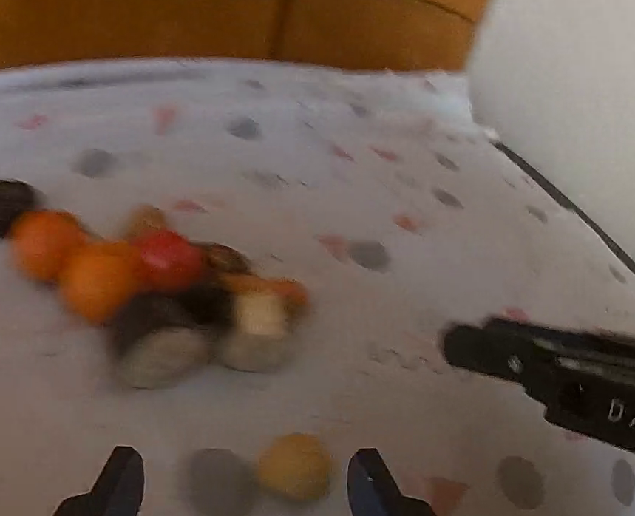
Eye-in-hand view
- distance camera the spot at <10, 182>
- about 21.9 centimetres
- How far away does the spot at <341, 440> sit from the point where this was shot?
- about 18.1 centimetres
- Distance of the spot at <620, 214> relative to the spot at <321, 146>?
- about 48.5 centimetres
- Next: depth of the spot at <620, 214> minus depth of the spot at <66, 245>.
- about 38.9 centimetres
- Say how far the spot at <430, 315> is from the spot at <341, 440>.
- about 11.4 centimetres
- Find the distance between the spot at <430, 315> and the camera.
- about 26.9 centimetres
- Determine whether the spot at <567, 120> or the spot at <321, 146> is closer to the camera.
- the spot at <321, 146>
